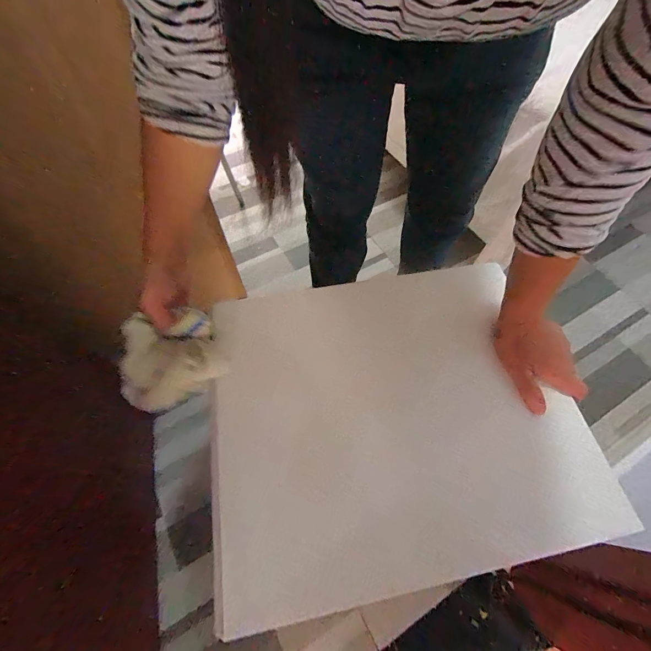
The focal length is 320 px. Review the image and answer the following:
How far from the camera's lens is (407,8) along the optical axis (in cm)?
21.5

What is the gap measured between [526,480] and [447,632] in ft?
1.730

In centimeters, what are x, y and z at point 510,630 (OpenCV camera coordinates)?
(37.9, 62.4, 65.3)

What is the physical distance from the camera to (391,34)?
0.803ft

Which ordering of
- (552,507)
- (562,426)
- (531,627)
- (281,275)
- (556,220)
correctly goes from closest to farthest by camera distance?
1. (556,220)
2. (552,507)
3. (562,426)
4. (531,627)
5. (281,275)

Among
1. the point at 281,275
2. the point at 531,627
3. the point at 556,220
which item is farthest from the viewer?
the point at 281,275

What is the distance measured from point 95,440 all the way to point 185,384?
55.0cm

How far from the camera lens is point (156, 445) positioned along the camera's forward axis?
0.815m

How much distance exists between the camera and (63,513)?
0.667 m

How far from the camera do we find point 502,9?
205 mm

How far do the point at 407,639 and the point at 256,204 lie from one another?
135.6cm

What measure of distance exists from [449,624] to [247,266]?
3.572 feet

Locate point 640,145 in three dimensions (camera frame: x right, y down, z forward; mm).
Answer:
(235, -134, 238)

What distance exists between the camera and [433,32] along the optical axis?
0.764 ft

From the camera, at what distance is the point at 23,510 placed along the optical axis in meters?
0.606

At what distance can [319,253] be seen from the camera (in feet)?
2.339

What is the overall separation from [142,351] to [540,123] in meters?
0.946

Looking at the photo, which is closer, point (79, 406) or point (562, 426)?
point (562, 426)

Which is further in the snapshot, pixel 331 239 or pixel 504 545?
pixel 331 239

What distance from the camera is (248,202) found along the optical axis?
1.276 m

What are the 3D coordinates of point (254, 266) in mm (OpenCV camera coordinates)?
(-254, -209, 1138)

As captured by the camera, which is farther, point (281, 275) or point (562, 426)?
point (281, 275)

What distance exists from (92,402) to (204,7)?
780 millimetres
